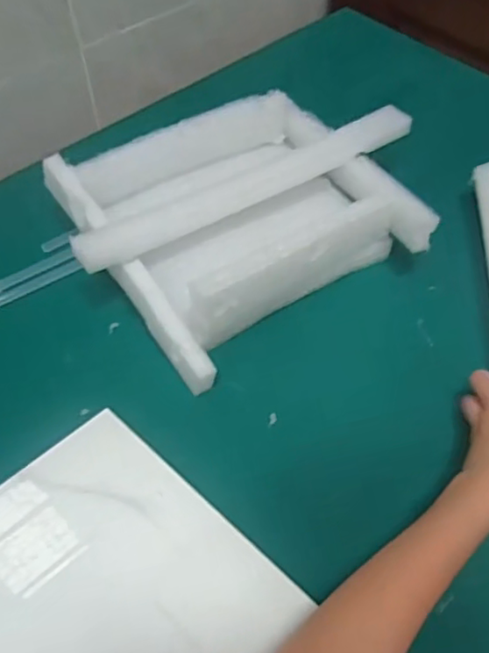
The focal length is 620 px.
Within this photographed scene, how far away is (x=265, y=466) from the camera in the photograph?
0.436 meters

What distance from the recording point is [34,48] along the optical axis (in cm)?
67.5

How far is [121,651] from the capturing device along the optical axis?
35.3 centimetres

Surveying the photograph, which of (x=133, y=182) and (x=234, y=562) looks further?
(x=133, y=182)

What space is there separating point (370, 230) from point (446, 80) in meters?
0.328

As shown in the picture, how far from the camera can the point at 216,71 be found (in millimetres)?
822

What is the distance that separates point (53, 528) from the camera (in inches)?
15.63

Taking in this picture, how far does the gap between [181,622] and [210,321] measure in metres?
0.213

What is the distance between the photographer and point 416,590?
30.0 cm

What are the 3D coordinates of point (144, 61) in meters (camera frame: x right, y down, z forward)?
(-0.108, -0.288, 0.757)

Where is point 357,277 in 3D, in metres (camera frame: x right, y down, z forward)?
(0.103, -0.041, 0.565)

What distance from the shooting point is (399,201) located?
521 millimetres

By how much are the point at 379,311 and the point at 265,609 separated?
275 millimetres

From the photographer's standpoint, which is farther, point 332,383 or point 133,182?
point 133,182

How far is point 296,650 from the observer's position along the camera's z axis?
27.5cm

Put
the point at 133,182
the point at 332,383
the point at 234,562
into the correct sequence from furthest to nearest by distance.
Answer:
1. the point at 133,182
2. the point at 332,383
3. the point at 234,562

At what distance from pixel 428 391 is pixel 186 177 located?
0.299m

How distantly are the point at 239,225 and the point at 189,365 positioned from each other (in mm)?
146

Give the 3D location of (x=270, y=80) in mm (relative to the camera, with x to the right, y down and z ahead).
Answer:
(35, -291, 804)

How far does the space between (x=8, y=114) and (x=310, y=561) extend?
54.7 centimetres

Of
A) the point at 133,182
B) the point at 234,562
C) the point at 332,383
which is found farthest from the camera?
the point at 133,182

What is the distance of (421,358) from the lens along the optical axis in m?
0.496
